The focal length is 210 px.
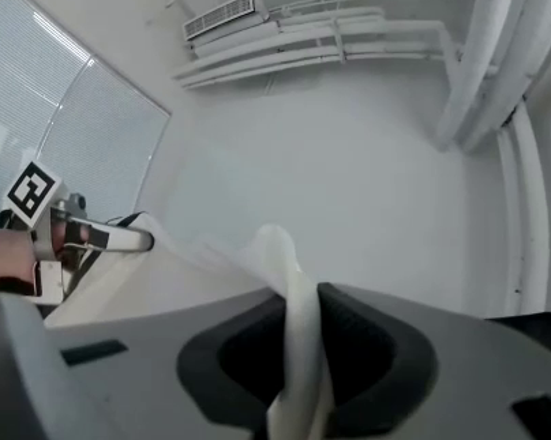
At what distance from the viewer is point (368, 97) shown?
1451 millimetres

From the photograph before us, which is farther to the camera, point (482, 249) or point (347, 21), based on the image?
point (347, 21)

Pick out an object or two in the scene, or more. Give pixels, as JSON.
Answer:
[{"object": "garment", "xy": [296, 380]}]

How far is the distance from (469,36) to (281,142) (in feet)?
5.050

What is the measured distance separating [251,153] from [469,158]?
183.3cm

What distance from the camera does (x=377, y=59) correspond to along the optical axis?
1.473 metres

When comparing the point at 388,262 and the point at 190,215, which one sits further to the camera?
the point at 190,215

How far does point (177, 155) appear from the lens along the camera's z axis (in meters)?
2.396

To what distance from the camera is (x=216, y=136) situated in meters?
2.155

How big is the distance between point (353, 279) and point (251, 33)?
7.281ft

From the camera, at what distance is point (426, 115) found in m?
1.208

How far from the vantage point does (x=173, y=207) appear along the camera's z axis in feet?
7.196

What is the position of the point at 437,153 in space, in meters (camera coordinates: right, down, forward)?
(1.159, -0.448, 1.147)

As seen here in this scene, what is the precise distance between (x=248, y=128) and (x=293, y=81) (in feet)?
2.354

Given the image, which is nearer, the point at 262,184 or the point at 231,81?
the point at 262,184

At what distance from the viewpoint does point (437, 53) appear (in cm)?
93.5

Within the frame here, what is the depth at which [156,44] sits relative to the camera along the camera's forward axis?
1772mm

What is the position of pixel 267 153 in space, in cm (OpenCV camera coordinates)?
(-7.7, -59.5, 178.7)
